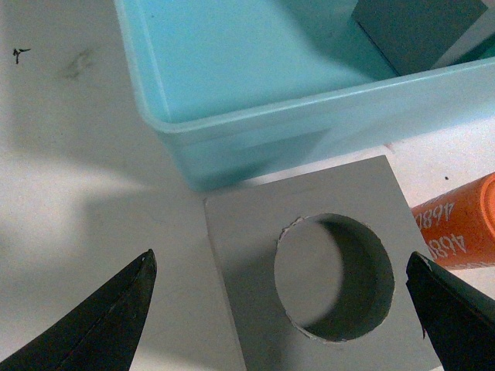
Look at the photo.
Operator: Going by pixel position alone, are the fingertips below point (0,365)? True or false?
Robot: False.
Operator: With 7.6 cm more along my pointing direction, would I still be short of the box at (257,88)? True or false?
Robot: True.
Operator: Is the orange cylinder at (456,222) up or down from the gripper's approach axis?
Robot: Down.
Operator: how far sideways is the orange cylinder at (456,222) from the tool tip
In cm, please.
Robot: Right by 9.8 cm.
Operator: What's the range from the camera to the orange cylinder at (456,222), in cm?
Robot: Approx. 15.6 cm.
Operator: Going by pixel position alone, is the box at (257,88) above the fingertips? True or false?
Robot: True.
